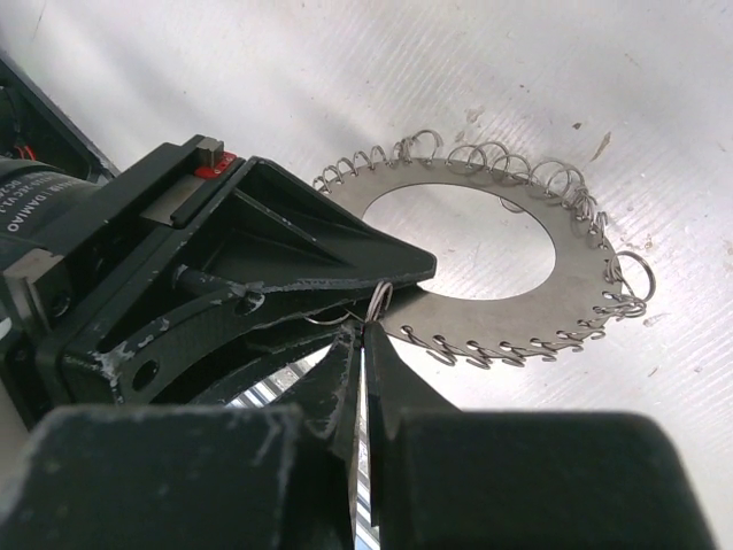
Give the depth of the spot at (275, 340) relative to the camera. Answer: approximately 152 mm
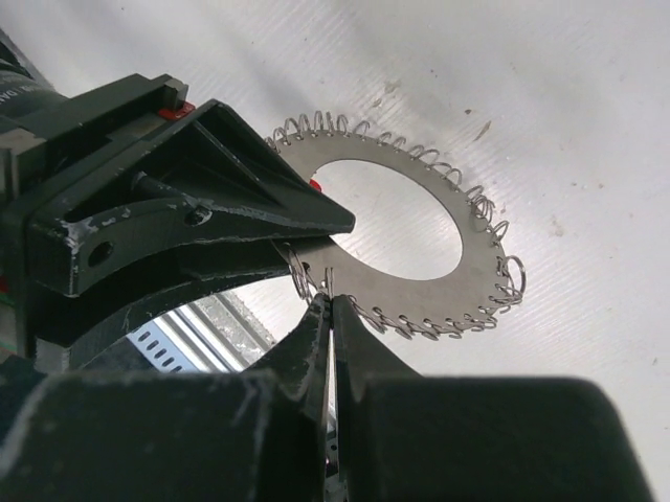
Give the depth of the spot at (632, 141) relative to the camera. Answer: approximately 255 mm
